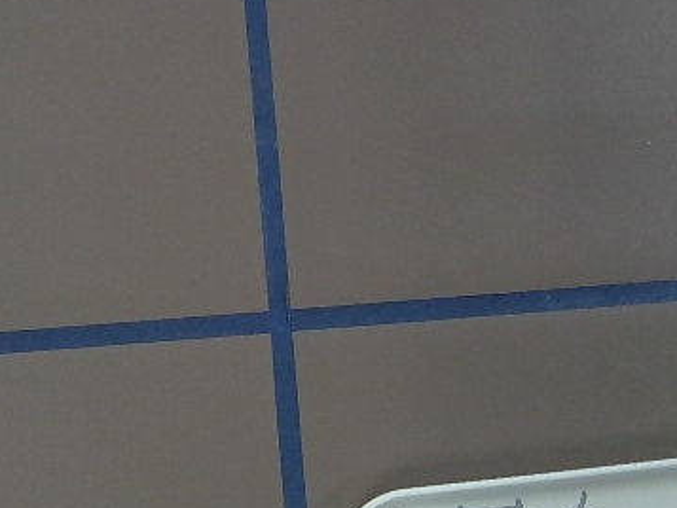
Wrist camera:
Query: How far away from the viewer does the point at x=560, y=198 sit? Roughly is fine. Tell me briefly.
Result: I'd estimate 0.41m.
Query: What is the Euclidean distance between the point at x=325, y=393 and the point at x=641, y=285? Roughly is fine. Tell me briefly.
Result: I get 0.15m.
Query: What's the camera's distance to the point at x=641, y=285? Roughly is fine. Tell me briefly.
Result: Roughly 0.41m.
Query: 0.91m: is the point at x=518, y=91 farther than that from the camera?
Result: no
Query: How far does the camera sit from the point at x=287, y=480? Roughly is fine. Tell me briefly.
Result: The camera is 0.38m from the point at x=287, y=480.
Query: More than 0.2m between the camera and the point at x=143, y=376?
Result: yes
